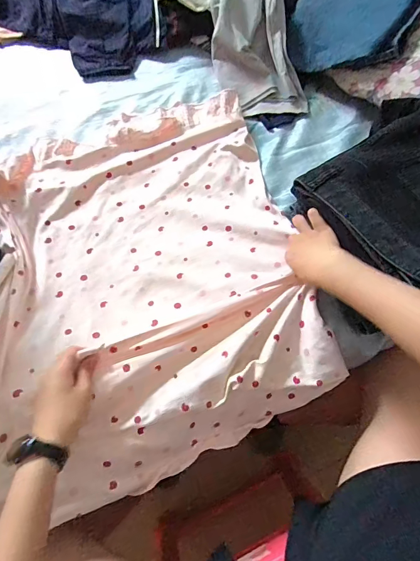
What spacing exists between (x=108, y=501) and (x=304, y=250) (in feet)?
1.27

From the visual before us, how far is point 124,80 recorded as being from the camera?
2.327ft

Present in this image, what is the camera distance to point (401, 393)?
20.77 inches

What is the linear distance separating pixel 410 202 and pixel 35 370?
1.755 ft

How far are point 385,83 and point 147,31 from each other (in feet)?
1.59

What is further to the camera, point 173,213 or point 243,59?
point 243,59

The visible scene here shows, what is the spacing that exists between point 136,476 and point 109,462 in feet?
0.13

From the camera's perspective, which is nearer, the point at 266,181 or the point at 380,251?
the point at 380,251

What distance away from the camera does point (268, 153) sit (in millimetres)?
639

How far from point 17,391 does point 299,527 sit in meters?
0.39

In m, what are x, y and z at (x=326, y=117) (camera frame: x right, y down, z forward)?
(0.224, -0.313, 0.675)

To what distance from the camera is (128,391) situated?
18.56 inches

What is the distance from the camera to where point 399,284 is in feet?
1.21

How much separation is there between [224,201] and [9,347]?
0.37m

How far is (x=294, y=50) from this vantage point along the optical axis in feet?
2.18

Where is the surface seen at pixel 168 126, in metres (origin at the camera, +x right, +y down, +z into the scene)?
(-0.075, -0.277, 0.643)

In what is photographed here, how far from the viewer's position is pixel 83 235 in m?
0.57

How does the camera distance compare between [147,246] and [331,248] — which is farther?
[147,246]

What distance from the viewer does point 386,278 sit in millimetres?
380

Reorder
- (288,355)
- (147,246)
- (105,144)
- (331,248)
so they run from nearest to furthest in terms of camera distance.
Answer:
(331,248)
(288,355)
(147,246)
(105,144)

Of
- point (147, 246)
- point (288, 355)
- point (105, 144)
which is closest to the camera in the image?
point (288, 355)

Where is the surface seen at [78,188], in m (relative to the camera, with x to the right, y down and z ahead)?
(-0.215, -0.151, 0.595)

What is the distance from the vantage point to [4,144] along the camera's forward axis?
65.1 cm
